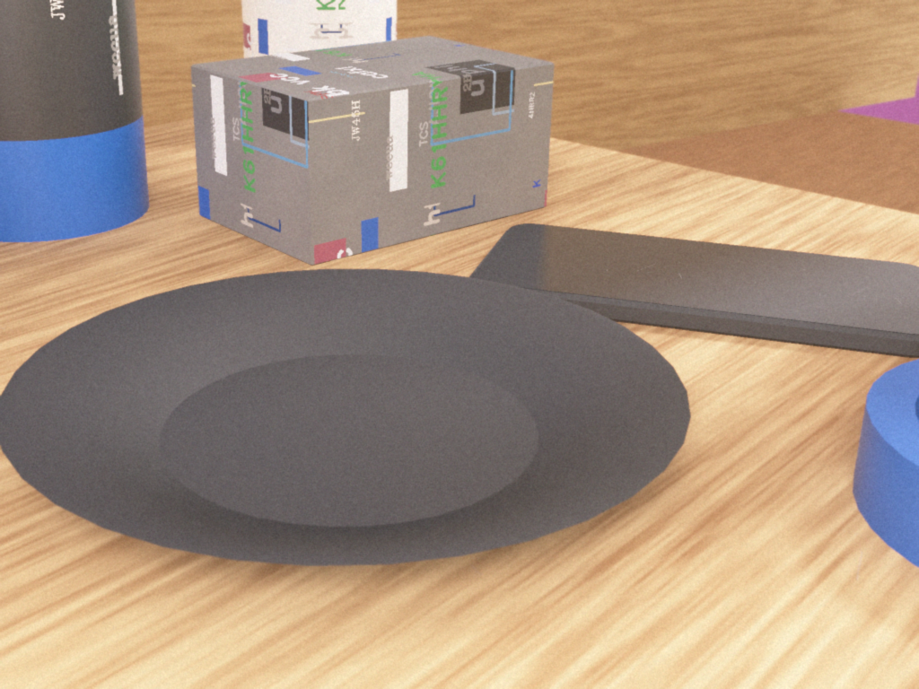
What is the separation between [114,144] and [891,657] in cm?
35.8

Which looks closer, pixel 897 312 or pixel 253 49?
pixel 897 312

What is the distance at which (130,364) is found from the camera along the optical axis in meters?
0.363

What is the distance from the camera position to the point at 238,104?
19.19 inches

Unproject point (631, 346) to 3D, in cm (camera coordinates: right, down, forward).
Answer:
(5.0, 0.1, 36.9)

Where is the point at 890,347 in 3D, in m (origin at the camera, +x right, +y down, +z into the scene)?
(0.139, 0.001, 0.410)

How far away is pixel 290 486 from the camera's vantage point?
0.315m

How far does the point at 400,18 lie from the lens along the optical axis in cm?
367.7

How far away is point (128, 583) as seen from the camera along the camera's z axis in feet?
0.925

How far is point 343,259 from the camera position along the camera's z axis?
1.593 feet

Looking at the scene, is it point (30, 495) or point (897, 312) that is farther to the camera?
point (897, 312)

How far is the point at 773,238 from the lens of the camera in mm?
524

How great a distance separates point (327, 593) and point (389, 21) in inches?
17.09

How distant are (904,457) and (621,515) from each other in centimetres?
6.8

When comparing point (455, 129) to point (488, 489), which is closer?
point (488, 489)

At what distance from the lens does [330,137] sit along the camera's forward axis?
46.4cm

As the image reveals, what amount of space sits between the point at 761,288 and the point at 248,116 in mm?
202
